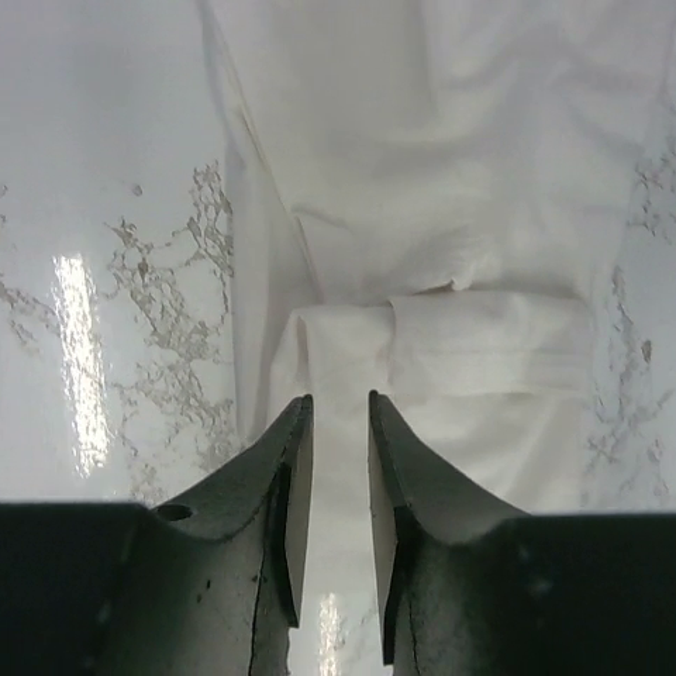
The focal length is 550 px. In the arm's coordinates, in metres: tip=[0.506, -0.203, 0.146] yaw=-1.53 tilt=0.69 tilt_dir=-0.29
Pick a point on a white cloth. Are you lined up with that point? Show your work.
White cloth: pixel (435, 154)
Where the gripper would land if lowered vertically: (272, 317)
Error right in the picture ≈ 0.083 m
Error up in the picture ≈ 0.079 m
Picture right, in the arm's axes = (cos(yaw), sin(yaw)) = (cos(-1.53), sin(-1.53)) = (0.041, -0.999)
Picture up, in the arm's axes = (-sin(yaw), cos(yaw)) = (0.999, 0.041)
Move = error right × picture right + error up × picture up = 0.083 × (0.041, -0.999) + 0.079 × (0.999, 0.041) = (0.082, -0.080) m
Goal = tip + move = (0.506, -0.203) + (0.082, -0.080) = (0.588, -0.283) m
Length of the move = √(0.082² + (-0.080)²) = 0.115 m
Lined up (within 0.02 m)? 0.115 ≥ 0.02, so no
